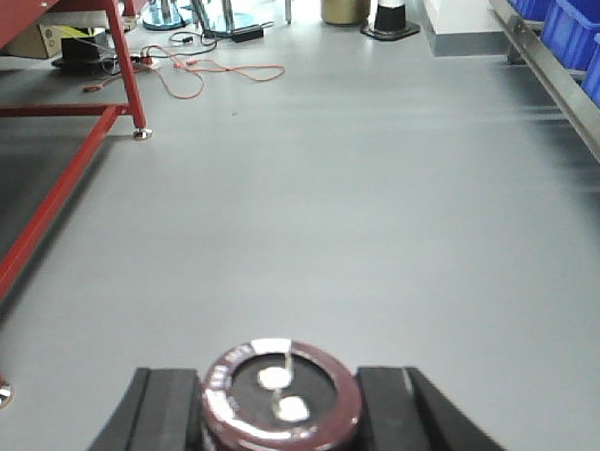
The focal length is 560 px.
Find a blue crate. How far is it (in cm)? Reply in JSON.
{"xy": [574, 22], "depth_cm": 179.0}
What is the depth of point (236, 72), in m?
2.803
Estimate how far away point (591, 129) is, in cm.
156.7
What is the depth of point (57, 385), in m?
1.414
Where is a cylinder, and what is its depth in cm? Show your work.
Position in the image: (282, 404)
Edges: (203, 442), (351, 445)
Apparent size = sqrt((351 - 203)**2 + (445 - 442)**2) = 148 px
Real size ~ 3.0 cm
Depth = focal length * real size / apparent size = 560 * 3.0 / 148 = 11.4 cm
